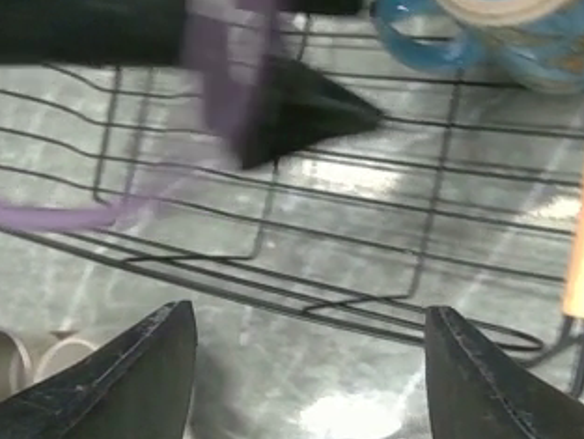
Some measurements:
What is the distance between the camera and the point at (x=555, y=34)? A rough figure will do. About 12 inches
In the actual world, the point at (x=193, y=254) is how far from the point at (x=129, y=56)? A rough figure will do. About 10 inches
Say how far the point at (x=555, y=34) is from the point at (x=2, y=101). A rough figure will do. About 22 inches
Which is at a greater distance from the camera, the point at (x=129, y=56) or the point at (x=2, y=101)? The point at (x=2, y=101)
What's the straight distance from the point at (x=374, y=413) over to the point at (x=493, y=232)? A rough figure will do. About 5 inches
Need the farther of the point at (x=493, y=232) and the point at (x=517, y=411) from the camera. The point at (x=493, y=232)
